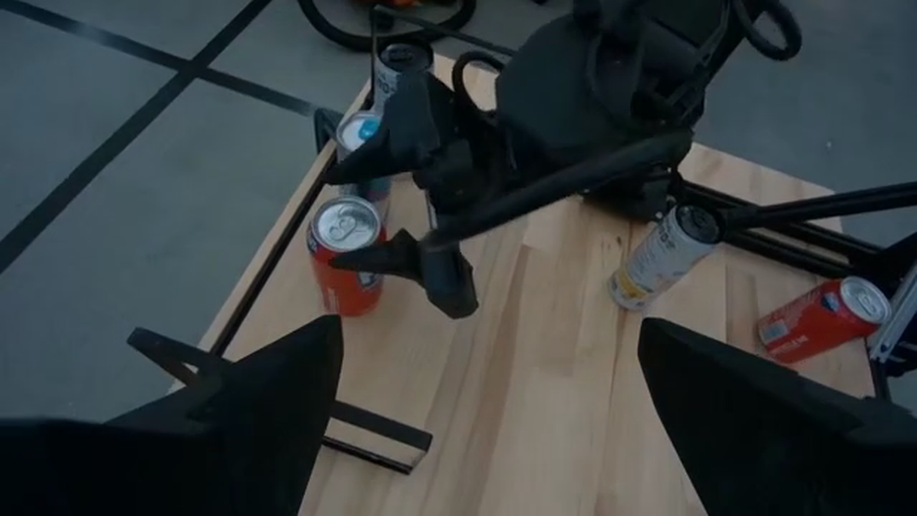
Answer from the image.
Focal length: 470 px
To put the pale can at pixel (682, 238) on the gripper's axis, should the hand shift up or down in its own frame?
Down
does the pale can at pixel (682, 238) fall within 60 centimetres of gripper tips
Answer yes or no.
Yes
